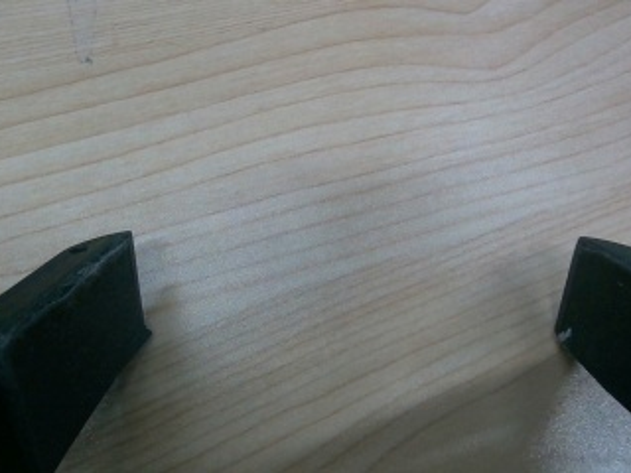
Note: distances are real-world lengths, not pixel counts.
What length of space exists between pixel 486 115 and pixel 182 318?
119mm

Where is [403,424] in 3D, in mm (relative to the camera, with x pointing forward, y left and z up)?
(115, -23, -51)

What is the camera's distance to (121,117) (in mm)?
139

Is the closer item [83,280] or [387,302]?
[83,280]

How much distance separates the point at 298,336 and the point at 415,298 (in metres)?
0.036

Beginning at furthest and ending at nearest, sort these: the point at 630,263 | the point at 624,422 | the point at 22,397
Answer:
1. the point at 624,422
2. the point at 630,263
3. the point at 22,397

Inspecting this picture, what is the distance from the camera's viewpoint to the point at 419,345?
12.1 cm

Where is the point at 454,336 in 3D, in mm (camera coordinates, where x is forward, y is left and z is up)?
(123, -40, -29)

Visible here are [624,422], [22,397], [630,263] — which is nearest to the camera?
[22,397]

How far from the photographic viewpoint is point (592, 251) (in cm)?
8.5

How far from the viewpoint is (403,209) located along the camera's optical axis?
134 millimetres

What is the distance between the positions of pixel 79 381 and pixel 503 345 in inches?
4.23

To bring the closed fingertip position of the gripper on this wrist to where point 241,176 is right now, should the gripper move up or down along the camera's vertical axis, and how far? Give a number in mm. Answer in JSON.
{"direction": "up", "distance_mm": 26}

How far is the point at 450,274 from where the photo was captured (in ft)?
0.422

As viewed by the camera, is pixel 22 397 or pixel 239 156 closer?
pixel 22 397

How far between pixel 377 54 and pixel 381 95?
0.018 meters

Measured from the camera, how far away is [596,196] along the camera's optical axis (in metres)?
0.141

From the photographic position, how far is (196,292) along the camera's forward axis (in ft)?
0.399

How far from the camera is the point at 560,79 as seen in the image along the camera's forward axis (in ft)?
0.508

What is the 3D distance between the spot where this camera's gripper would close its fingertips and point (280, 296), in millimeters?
22

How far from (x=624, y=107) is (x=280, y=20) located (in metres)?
0.127

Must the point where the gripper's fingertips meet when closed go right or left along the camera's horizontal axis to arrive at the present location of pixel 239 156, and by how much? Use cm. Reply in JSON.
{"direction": "left", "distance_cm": 3.2}

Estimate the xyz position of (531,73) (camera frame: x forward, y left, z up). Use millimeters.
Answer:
(155, -78, 59)

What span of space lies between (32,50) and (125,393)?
12.3 centimetres

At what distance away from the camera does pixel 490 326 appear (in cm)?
12.5

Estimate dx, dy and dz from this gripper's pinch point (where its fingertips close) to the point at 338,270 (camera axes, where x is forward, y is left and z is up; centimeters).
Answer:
(1.3, 0.1, -0.3)

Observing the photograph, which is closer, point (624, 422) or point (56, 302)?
point (56, 302)
